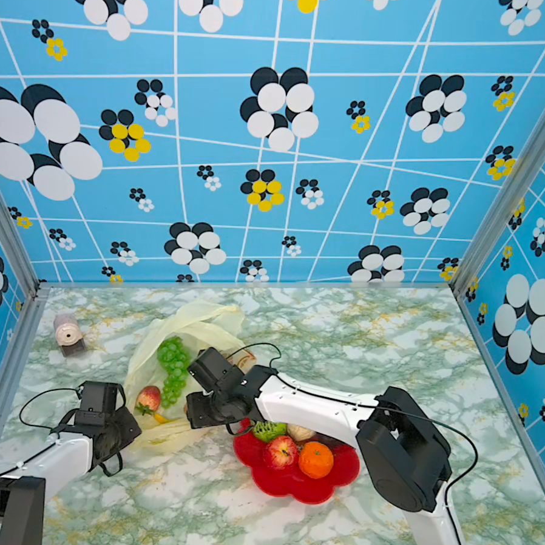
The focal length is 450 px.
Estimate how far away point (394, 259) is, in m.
1.200
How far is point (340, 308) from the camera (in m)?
1.179
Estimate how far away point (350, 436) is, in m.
0.563
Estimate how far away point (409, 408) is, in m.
0.549
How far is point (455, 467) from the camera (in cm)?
90.6
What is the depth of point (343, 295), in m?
1.206
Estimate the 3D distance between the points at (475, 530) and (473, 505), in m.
0.046
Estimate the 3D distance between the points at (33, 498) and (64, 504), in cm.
45.2
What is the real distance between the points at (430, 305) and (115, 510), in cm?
92.1
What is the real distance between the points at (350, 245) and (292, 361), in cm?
35.9
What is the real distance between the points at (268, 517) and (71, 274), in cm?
81.8
